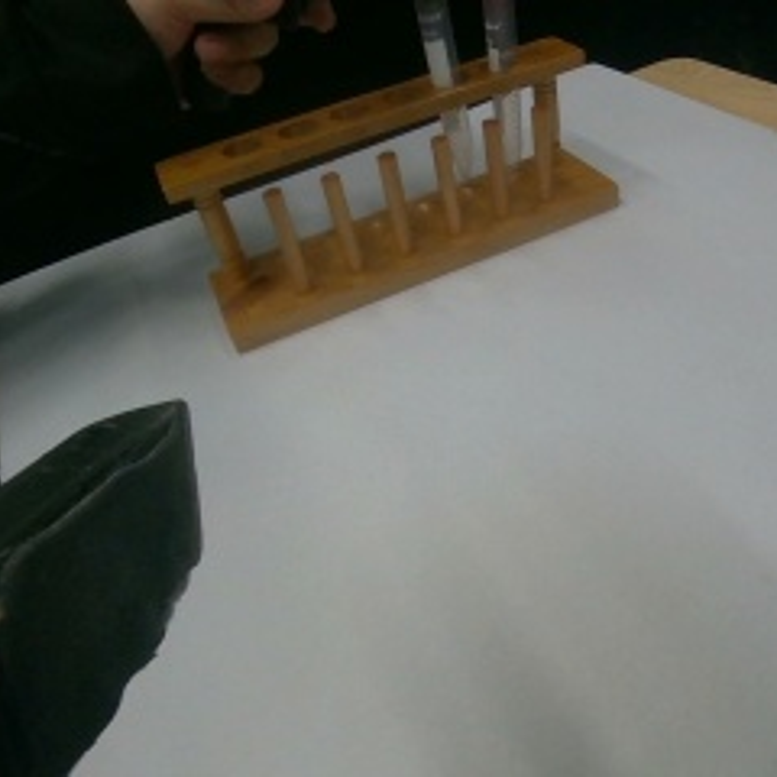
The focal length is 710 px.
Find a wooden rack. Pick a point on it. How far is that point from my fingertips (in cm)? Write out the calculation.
Where the fingertips would meet: at (524, 428), depth ≈ 11.2 cm
Wooden rack: at (289, 286), depth ≈ 38.9 cm
Forward = object depth − fingertip depth = 38.9 − 11.2 = 27.7 cm
Right of the fingertips ≈ -10.8 cm
Down from the fingertips ≈ -6.2 cm
Total distance = √(forward² + right² + down²) = √(27.7² + (-10.8)² + (-6.2)²) = 30.4 cm
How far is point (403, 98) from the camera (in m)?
0.38
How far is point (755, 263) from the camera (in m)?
0.37
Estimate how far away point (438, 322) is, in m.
0.37
